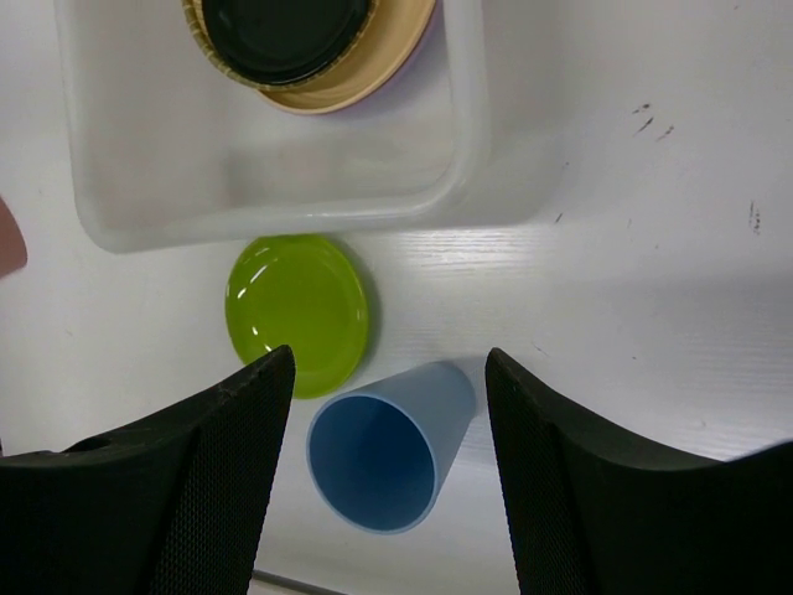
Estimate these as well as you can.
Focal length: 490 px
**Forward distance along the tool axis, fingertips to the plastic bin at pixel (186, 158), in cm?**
about 30 cm

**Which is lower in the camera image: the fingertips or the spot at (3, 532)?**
the spot at (3, 532)

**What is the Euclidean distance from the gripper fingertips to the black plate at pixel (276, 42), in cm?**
about 32 cm

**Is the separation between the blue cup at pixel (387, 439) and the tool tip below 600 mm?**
yes

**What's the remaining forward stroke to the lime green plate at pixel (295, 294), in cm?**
about 20 cm

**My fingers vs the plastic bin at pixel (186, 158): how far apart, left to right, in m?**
0.20 m to the left

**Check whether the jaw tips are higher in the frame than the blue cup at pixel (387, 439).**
yes

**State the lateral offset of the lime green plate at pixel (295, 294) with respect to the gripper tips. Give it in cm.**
10 cm to the left

